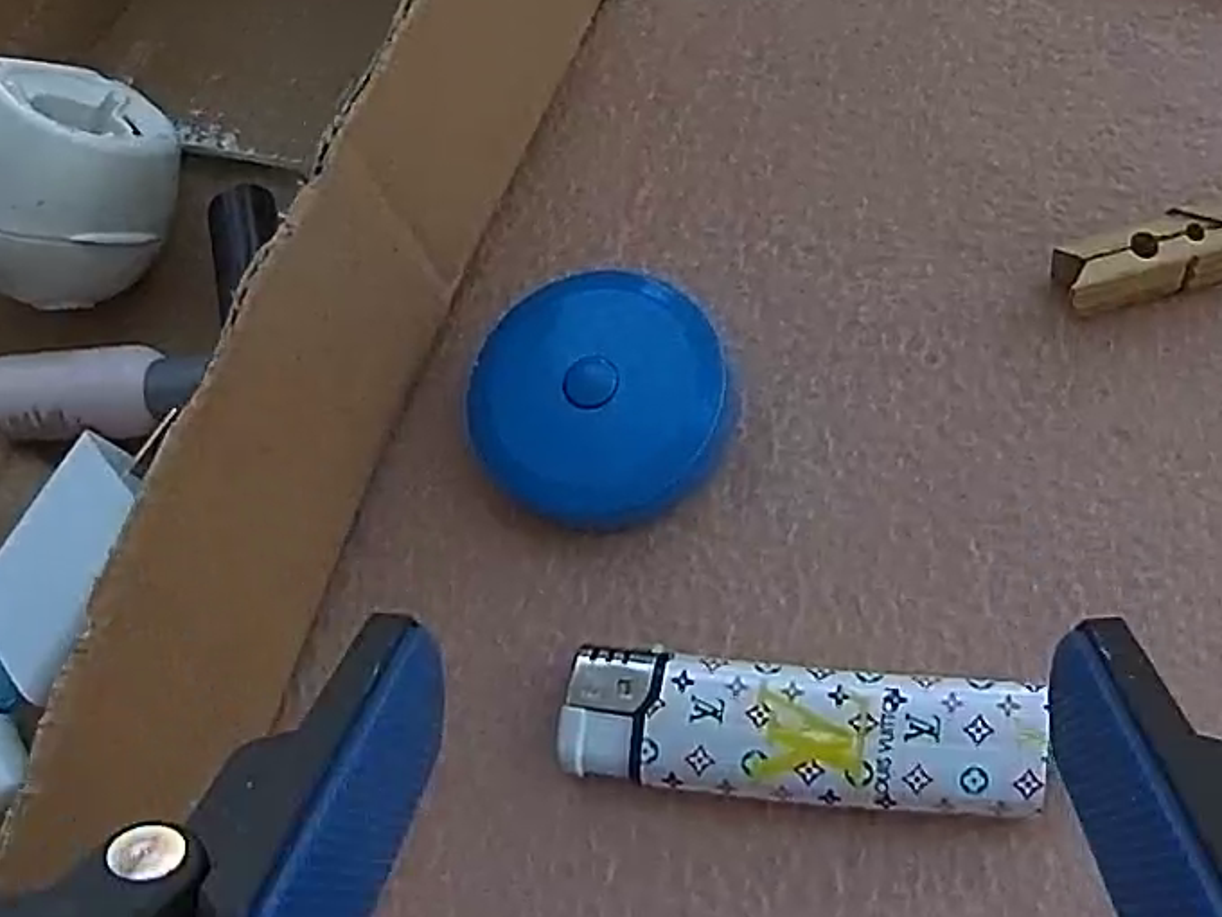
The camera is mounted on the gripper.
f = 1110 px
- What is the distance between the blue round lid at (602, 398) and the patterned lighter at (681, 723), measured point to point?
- I'd say 6.0 cm.
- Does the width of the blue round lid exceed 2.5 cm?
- Yes.
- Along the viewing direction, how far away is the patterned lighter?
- Depth: 17.5 cm.
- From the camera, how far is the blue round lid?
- The depth is 20.1 cm.
